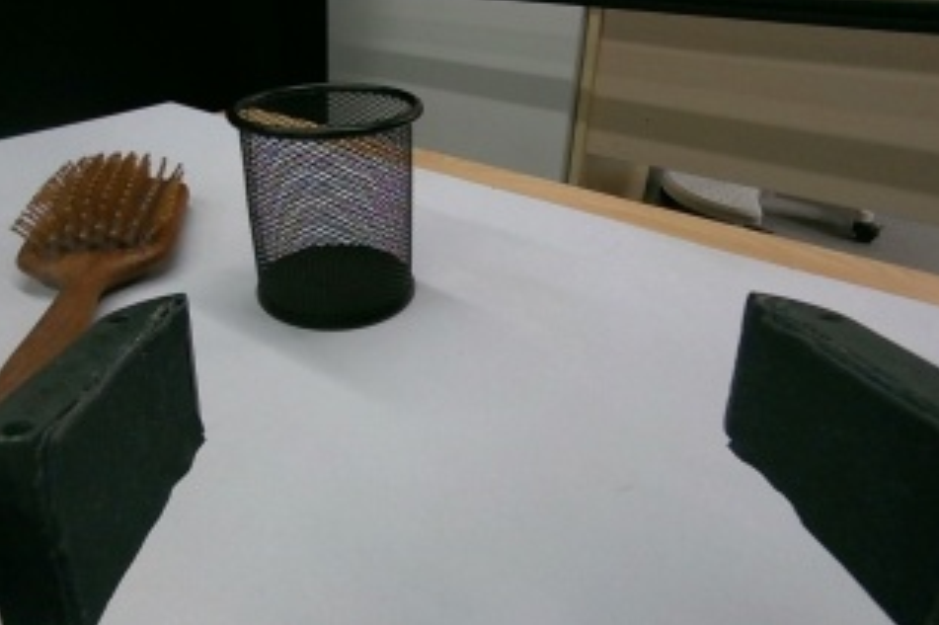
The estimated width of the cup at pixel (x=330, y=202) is 78 millimeters.
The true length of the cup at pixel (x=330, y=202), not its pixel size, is 126 millimeters.
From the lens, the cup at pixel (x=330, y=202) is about 285 millimeters away.
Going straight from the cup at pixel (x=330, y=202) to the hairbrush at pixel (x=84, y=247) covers 154 millimeters.
